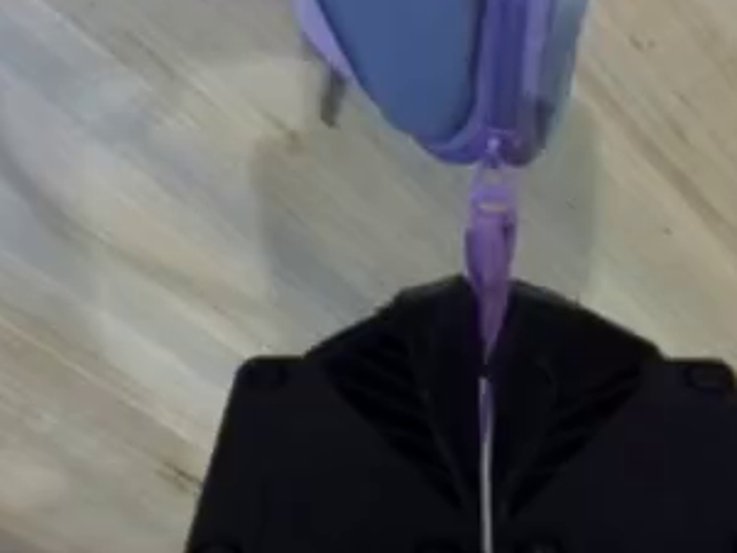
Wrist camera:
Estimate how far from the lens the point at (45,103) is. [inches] Depth: 10.6 inches.
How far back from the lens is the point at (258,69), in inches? Roughly 10.6 inches from the viewpoint.
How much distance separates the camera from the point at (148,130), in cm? Close to 27.6 centimeters.
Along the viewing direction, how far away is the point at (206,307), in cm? 30.9 centimeters.
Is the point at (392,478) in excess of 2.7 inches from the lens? Yep.
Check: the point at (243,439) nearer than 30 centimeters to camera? Yep.
